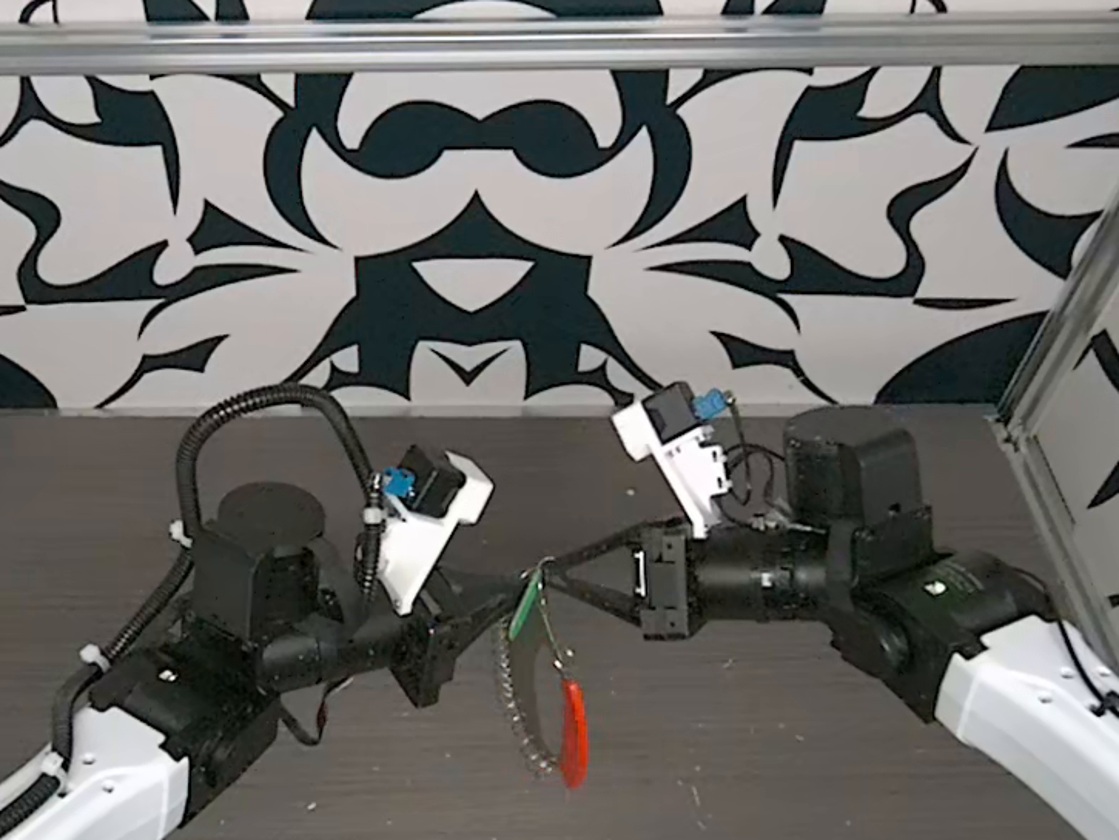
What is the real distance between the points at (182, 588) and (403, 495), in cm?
13.1
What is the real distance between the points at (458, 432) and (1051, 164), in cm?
61.4
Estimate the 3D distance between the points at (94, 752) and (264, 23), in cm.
66.5
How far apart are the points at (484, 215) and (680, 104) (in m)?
0.201
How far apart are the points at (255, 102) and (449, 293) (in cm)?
27.4
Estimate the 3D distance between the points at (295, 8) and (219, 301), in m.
0.314
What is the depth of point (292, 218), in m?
1.115
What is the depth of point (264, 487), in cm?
63.6
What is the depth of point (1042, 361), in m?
1.216
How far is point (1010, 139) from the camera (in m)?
1.050
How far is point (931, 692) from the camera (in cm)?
57.9
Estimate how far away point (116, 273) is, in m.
1.158
